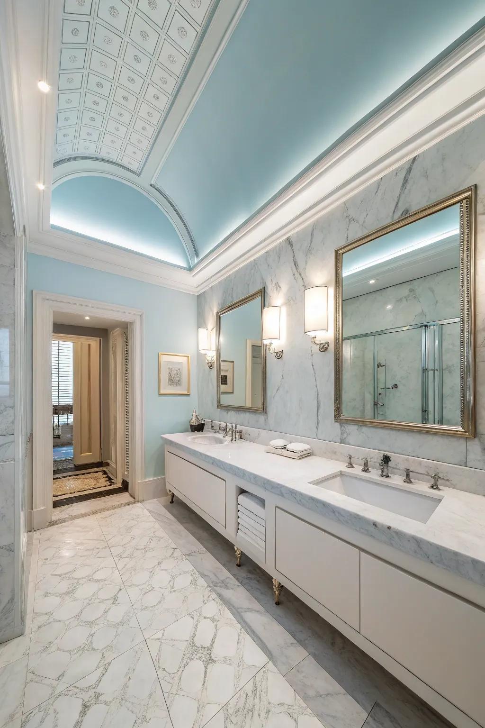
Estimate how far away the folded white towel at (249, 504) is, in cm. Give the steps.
Edges: (238, 496), (264, 511)
True size ≈ 20.0 cm
Apparent size = √((264 - 238)² + (511 - 496)²) = 30 px
Focal length ≈ 290 px
Depth = focal length × true size / apparent size = 290 × 20.0 / 30 = 193.3 cm
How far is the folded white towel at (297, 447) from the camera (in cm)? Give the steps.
Edges: (286, 446), (311, 450)
True size ≈ 18.6 cm
Apparent size = √((311 - 286)² + (450 - 446)²) = 25 px
Depth = focal length × true size / apparent size = 290 × 18.6 / 25 = 215.8 cm
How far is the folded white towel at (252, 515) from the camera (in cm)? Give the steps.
Edges: (237, 518), (264, 518)
True size ≈ 17.4 cm
Apparent size = 264 - 237 = 27 px
Depth = focal length × true size / apparent size = 290 × 17.4 / 27 = 186.9 cm
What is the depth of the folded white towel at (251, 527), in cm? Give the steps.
Edges: (237, 521), (265, 530)
True size ≈ 18.4 cm
Apparent size = √((265 - 237)² + (530 - 521)²) = 29 px
Depth = focal length × true size / apparent size = 290 × 18.4 / 29 = 184.0 cm
